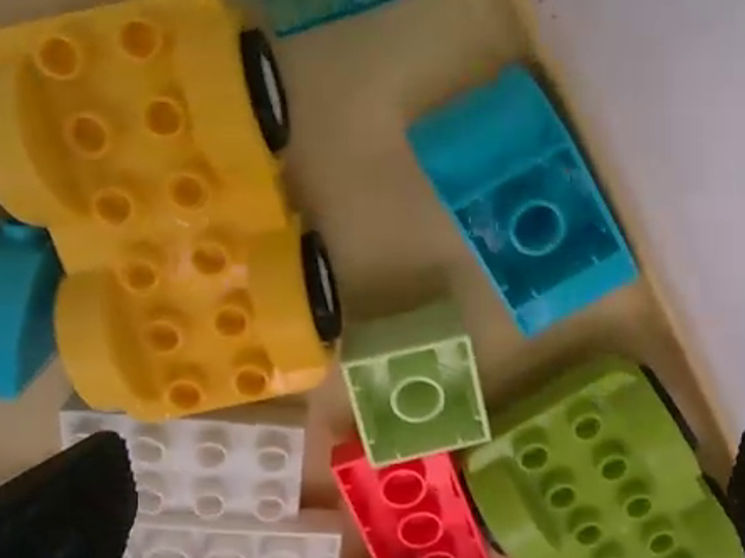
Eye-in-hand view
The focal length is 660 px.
If the jaws kept going straight ahead, would they pass within 2 centimetres of the light green block at column 417, row 395? (Y/N)
N.
If the jaws kept going straight ahead, would they pass within 3.9 centimetres of the blue block at column 527, row 202? (Y/N)
Y.
Estimate how much forward motion is left before the fingertips draw level with the blue block at column 527, row 202.
7.0 centimetres.
